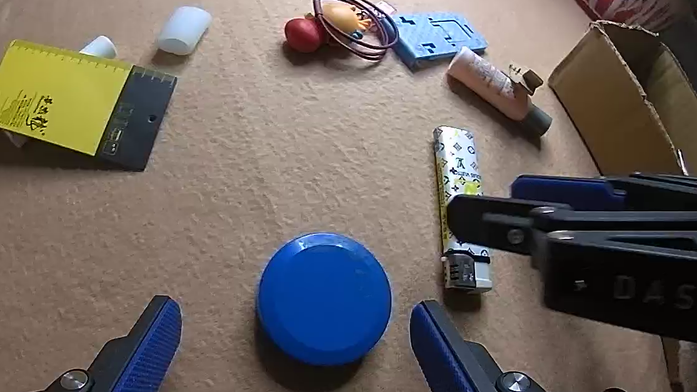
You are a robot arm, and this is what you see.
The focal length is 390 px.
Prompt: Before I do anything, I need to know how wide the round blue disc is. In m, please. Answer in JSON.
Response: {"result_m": 0.051}

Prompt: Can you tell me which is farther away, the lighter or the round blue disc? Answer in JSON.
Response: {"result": "lighter"}

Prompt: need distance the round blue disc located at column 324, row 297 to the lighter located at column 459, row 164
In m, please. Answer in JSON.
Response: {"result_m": 0.097}

